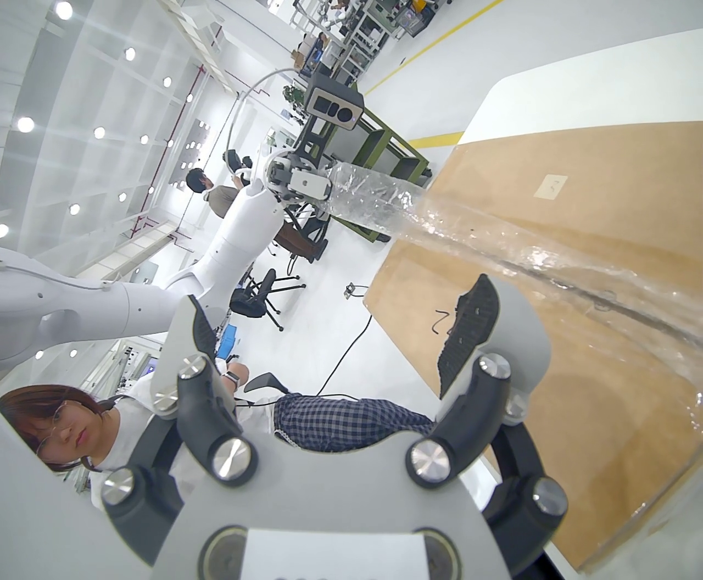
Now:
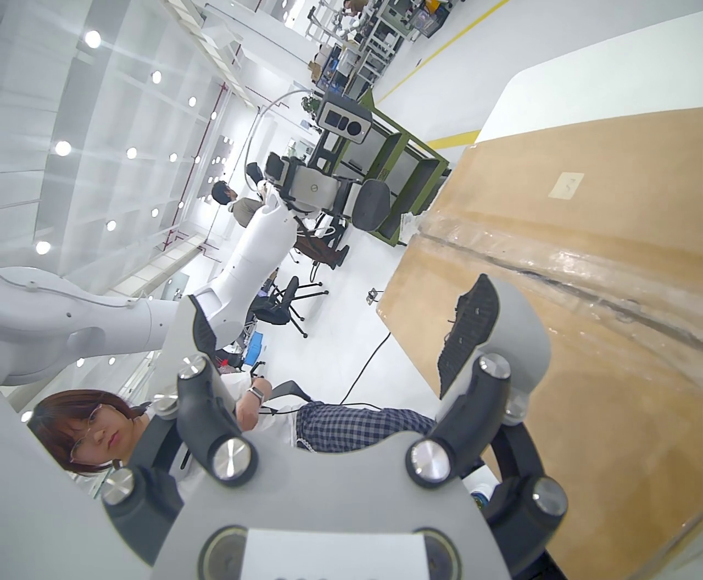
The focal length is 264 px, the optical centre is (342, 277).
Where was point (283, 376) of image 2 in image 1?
[259, 368]
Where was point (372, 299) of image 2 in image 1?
[350, 293]
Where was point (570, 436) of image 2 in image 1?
[552, 412]
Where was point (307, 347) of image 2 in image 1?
[283, 341]
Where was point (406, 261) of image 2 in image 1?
[392, 256]
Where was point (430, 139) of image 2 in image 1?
[411, 138]
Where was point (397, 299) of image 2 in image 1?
[383, 294]
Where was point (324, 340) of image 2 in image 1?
[301, 334]
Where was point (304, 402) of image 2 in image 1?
[282, 394]
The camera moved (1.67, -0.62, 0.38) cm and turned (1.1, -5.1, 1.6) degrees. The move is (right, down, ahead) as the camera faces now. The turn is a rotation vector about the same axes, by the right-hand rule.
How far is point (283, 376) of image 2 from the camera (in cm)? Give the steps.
Match in image 1: (259, 368)
Lens distortion: small
Without the rotation = (259, 368) rotated by (-1.1, 5.1, -1.6) degrees = (286, 373)
Disparity in x = 286 − 283 = 3 px, too small to triangulate
Depth ≈ 309.4 cm
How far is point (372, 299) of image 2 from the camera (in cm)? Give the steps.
Match in image 1: (350, 293)
Lens distortion: small
Without the rotation = (350, 293) rotated by (-1.1, 5.1, -1.6) degrees = (374, 298)
Disparity in x = 374 − 372 = 2 px, too small to triangulate
Depth ≈ 198.9 cm
